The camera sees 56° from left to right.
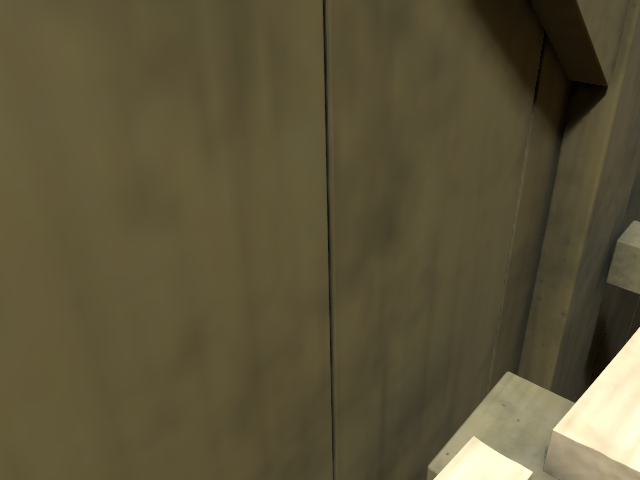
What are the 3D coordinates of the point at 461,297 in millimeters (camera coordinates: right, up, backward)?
(100, -41, -427)

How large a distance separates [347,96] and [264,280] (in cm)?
8.4

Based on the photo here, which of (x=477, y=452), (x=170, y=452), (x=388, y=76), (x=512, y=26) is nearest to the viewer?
(x=170, y=452)

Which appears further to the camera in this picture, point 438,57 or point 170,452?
point 438,57

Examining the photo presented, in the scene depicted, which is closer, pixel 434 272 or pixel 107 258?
pixel 107 258

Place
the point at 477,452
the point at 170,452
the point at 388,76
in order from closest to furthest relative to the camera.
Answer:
the point at 170,452, the point at 388,76, the point at 477,452

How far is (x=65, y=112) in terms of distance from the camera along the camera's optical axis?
0.161 meters

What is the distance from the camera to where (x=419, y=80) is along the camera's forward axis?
0.292 meters

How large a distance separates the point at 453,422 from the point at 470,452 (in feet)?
0.601

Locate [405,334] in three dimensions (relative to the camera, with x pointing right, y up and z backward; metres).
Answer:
(0.053, -0.058, -0.375)

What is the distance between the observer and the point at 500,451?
36.5cm

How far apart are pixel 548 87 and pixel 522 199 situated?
8.4cm

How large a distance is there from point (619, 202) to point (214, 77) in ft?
1.538

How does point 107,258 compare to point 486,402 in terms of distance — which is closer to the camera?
point 107,258

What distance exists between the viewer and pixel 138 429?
0.725 ft

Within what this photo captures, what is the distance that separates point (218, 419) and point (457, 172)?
19.7 centimetres

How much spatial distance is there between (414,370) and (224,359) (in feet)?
0.632

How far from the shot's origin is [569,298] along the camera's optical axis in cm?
52.9

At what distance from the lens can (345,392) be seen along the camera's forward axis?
1.111 feet

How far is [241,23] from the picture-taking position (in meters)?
0.197

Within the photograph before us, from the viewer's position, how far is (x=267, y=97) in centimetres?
21.6

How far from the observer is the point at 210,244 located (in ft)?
0.717

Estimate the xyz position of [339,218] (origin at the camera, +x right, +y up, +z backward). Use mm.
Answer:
(9, 10, -278)
